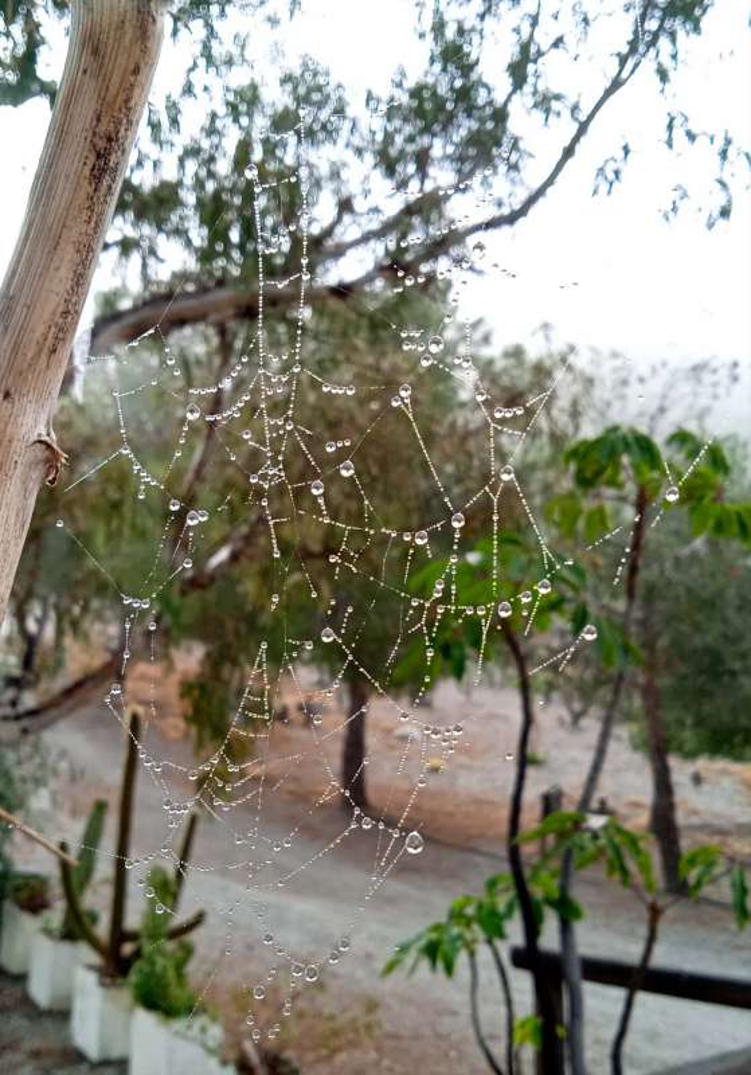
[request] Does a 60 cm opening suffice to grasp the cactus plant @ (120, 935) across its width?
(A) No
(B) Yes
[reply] B
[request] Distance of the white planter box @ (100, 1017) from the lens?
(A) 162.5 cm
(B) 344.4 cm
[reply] B
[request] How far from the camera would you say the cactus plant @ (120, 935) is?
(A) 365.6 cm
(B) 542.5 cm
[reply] A
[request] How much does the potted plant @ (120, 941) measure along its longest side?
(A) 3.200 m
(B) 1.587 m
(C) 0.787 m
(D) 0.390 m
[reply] C
